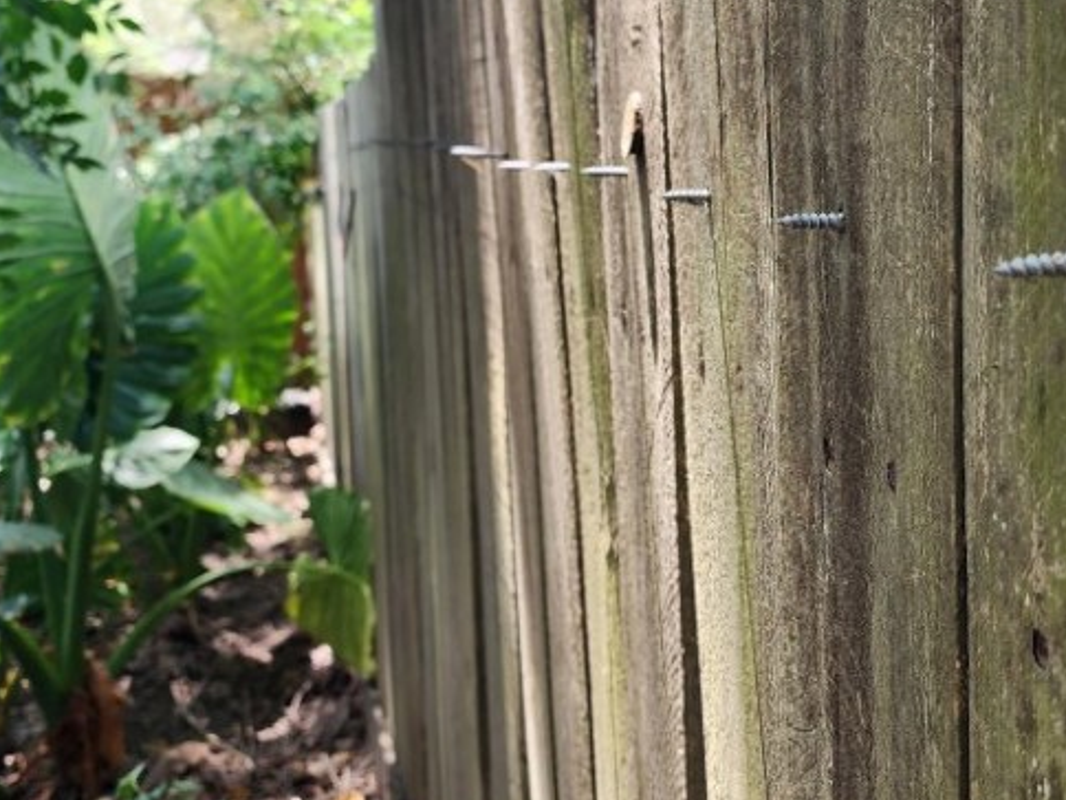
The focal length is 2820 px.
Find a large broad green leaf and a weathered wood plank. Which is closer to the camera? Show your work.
Large broad green leaf: at (47, 267), depth: about 473.6 cm
Weathered wood plank: at (542, 450), depth: about 262.0 cm
Comparison: 262.0 < 473.6
Closer: weathered wood plank
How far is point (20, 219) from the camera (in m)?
4.726
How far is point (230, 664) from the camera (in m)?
4.912
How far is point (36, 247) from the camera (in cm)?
471.9
